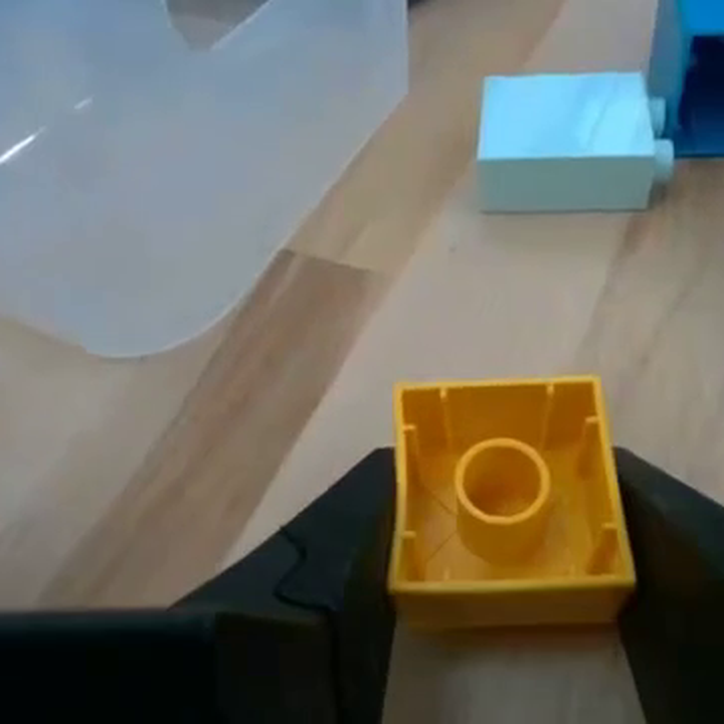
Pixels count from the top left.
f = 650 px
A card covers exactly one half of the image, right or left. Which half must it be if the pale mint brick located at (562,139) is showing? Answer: left
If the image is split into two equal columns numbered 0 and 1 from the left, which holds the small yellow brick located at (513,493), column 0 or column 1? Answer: column 1
